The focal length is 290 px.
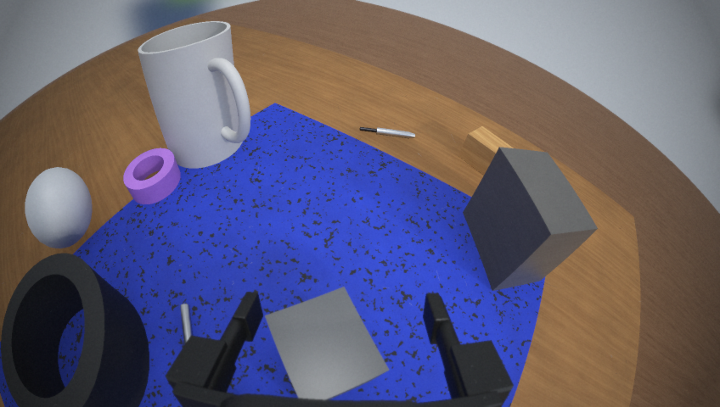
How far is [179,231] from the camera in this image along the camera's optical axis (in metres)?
0.19

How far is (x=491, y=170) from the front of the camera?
19.1 cm

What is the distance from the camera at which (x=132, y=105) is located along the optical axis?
30.0cm

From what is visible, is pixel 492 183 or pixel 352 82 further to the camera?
pixel 352 82

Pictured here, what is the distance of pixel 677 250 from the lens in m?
1.21

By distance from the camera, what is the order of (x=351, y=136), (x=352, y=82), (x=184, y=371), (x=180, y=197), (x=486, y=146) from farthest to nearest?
(x=352, y=82), (x=351, y=136), (x=486, y=146), (x=180, y=197), (x=184, y=371)

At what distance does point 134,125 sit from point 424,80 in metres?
2.09

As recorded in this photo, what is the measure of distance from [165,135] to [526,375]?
34.0 cm

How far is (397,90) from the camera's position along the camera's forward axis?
1.231 feet

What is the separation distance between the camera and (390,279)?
0.613ft

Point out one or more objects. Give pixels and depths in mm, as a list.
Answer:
- plug (390,132): 292 mm
- block (325,346): 107 mm
- mug (197,92): 182 mm
- ball (59,208): 125 mm

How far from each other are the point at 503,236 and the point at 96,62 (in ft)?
2.87

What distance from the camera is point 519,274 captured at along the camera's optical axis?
171 mm

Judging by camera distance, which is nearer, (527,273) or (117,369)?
(117,369)

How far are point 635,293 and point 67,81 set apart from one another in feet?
3.48

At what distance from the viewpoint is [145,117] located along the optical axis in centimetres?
28.3

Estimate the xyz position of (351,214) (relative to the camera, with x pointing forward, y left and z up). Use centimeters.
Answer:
(21.9, 0.6, -0.8)

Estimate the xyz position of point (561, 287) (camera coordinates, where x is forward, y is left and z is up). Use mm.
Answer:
(196, -173, -73)
